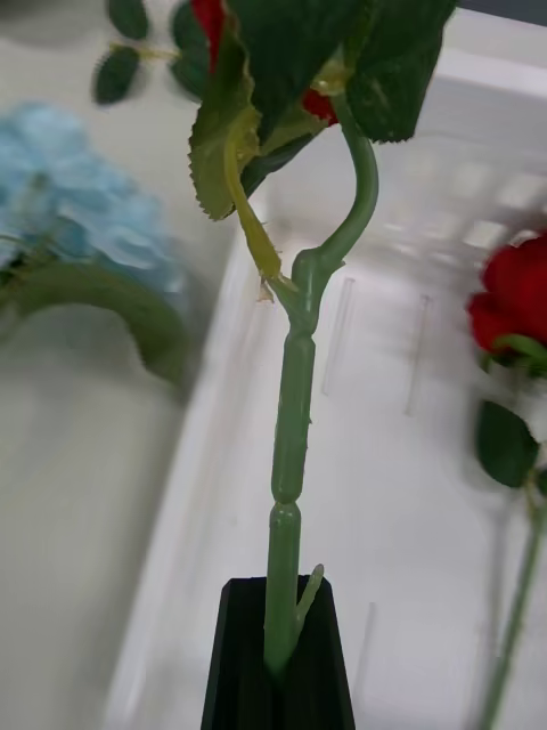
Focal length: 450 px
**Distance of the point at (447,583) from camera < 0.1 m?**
no

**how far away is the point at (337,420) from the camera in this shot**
0.262 m

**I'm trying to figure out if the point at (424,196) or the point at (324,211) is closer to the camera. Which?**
the point at (424,196)

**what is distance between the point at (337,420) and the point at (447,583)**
0.106 m

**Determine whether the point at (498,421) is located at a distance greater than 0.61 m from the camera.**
no

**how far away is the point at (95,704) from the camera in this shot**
0.238 m

